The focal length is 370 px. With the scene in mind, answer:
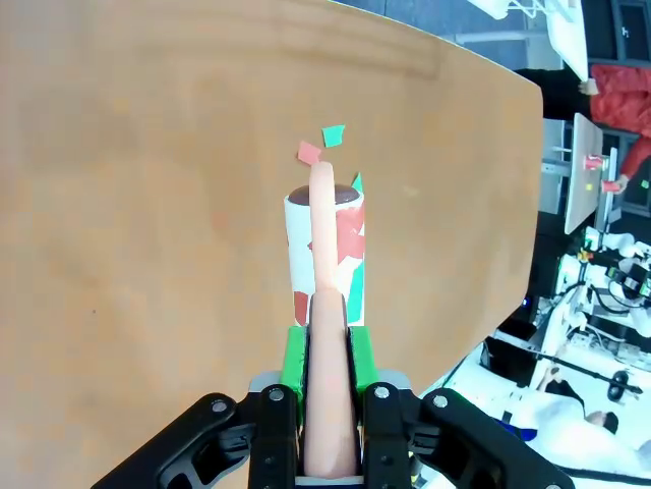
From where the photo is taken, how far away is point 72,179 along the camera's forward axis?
0.700 ft

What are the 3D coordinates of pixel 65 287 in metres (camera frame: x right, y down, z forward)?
(-0.191, 0.028, 0.224)

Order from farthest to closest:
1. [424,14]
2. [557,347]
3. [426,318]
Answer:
[557,347] > [424,14] > [426,318]

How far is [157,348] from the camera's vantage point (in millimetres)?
286

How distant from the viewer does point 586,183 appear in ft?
5.621

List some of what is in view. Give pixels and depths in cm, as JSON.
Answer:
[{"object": "roller", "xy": [326, 256], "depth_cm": 15.6}]

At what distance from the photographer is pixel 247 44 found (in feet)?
0.906

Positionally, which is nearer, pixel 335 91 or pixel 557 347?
pixel 335 91

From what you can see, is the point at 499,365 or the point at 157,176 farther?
the point at 499,365

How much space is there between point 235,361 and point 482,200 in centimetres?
49.7

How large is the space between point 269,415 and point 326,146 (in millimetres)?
298

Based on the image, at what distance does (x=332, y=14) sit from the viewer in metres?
0.320

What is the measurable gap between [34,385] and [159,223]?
172 millimetres

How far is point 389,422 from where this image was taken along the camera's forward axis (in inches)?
3.80

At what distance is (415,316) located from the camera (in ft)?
1.778

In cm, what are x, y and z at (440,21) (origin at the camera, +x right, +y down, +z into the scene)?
(61.7, -121.3, 163.8)

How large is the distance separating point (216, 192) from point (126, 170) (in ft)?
0.256

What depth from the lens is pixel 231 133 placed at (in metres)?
0.289
